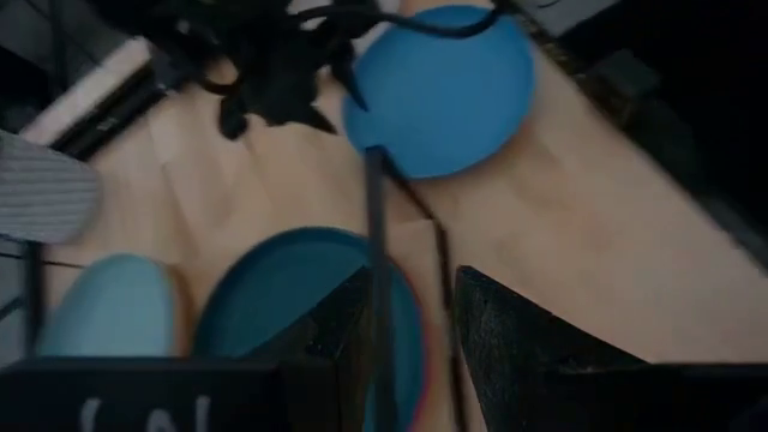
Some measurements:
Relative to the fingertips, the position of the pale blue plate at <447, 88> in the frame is higher.
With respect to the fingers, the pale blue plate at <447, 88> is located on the right.
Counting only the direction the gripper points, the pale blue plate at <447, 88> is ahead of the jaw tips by 345 millimeters.
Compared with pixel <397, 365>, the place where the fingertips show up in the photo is higher.
